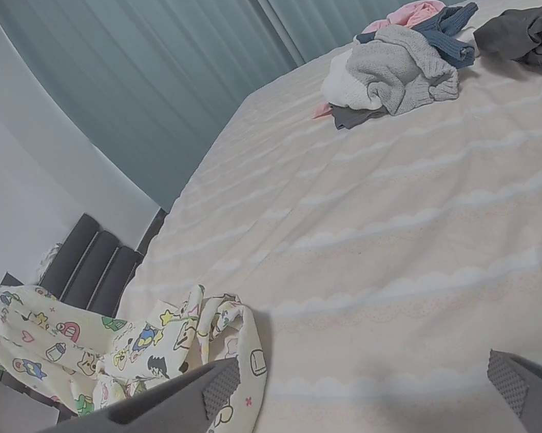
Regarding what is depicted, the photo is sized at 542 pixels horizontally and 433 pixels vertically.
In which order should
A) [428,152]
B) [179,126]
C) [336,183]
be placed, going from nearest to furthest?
[428,152] → [336,183] → [179,126]

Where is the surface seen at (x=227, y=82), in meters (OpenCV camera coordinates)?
(-0.297, -0.808, 1.580)

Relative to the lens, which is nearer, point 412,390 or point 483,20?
point 412,390

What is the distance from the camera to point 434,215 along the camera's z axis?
0.702 feet

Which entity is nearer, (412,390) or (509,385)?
(509,385)

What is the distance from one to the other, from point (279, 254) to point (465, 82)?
0.396 meters

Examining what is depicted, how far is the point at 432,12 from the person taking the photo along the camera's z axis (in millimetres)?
393

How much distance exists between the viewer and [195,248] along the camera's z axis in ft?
1.622

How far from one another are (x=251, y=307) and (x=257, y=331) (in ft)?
0.166

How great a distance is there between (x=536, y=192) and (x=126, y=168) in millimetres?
2415

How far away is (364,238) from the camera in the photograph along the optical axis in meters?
0.256

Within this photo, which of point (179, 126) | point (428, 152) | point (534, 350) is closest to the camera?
point (534, 350)

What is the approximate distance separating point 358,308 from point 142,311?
424 millimetres

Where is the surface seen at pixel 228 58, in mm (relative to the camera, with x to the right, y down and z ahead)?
(-293, -911, 1474)

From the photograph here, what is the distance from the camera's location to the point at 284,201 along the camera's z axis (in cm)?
39.9

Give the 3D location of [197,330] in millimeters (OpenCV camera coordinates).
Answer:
(-81, 117, 274)

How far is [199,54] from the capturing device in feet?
4.869

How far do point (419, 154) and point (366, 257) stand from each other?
15.3cm

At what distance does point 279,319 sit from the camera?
0.842 ft

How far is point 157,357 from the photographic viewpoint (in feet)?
0.962

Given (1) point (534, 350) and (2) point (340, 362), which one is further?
(2) point (340, 362)

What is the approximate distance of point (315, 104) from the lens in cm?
63.6

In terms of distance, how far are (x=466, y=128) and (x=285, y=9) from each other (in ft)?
4.462
